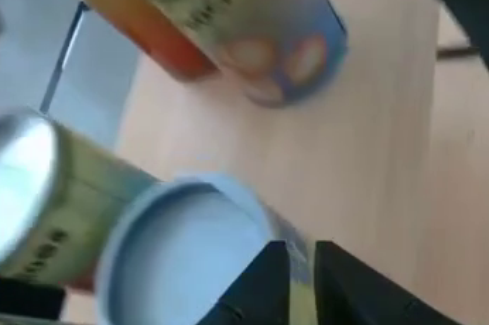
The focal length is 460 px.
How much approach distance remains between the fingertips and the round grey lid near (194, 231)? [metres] approximately 0.029 metres
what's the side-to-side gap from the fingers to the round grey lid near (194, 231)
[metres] left 0.031 metres
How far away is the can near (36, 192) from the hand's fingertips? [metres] approximately 0.102 metres
